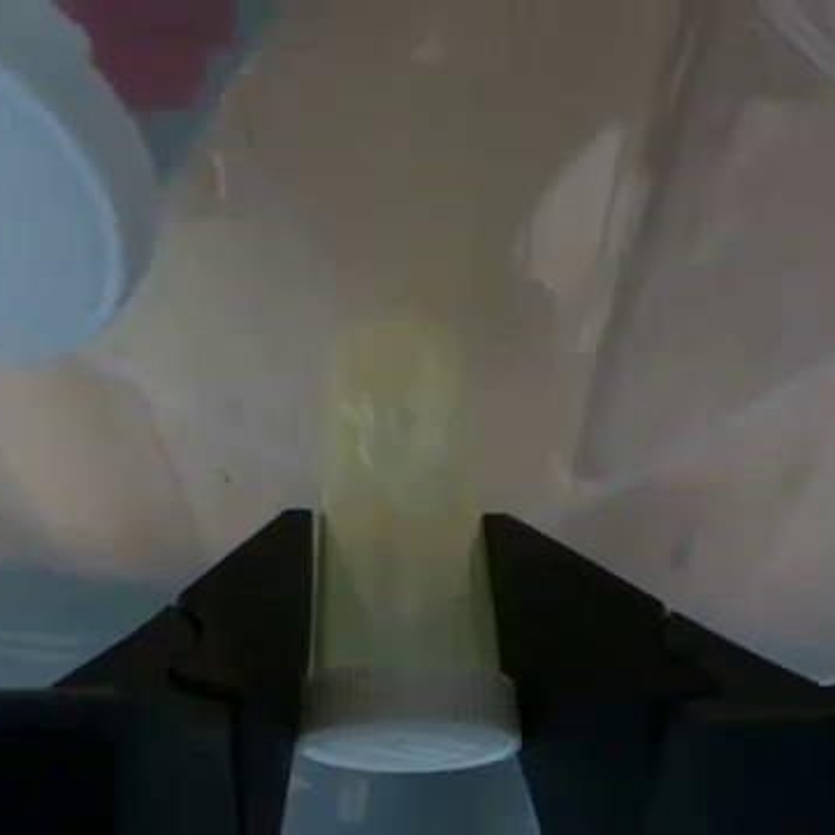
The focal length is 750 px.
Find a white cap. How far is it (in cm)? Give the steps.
Position in the image: (395, 720)
Opposite edges: (305, 720), (516, 720)
Size in the image = 516 - 305 = 211 px
Physical size ≈ 2.3 cm
Distance from the camera = focal length × physical size / size in the image = 750 × 2.3 / 211 = 8.2 cm
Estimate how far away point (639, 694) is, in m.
0.063
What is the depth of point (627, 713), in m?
0.065
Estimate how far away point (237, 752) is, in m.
0.062
